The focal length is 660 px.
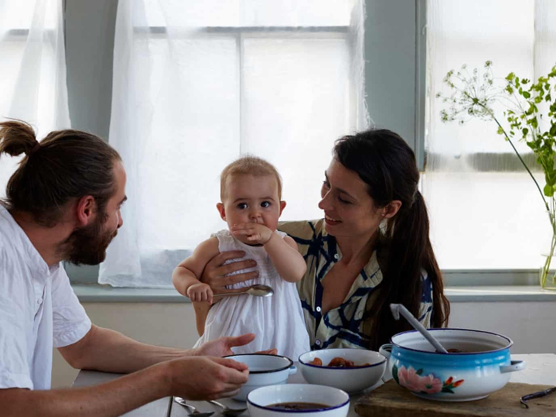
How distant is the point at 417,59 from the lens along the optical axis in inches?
118

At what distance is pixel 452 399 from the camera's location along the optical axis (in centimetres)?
121

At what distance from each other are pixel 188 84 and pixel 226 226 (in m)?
0.65

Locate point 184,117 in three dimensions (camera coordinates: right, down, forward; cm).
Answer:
(-41, -40, 292)

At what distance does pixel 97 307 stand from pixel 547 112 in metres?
2.14

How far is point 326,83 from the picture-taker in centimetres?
296

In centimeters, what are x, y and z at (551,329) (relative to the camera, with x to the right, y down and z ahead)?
(116, 51, 285)

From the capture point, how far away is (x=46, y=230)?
140 centimetres

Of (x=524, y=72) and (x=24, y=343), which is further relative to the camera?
(x=524, y=72)

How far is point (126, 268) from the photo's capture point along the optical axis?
290 cm

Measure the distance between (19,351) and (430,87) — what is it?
2.28 meters

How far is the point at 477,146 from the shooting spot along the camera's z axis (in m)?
3.04

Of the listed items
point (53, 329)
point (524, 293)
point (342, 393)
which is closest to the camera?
point (342, 393)

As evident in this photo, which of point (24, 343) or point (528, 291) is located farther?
point (528, 291)

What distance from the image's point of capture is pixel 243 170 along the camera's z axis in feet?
6.41

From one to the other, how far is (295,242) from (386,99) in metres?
1.20

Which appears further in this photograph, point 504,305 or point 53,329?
point 504,305

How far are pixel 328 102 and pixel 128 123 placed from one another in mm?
882

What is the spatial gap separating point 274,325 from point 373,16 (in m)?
1.68

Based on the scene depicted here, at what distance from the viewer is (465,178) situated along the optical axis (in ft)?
9.95

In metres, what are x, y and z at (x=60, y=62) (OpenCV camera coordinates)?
(-0.94, -0.63, 2.86)

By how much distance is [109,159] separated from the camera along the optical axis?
1449 mm

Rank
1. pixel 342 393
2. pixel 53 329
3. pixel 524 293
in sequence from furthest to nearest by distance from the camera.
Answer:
pixel 524 293, pixel 53 329, pixel 342 393
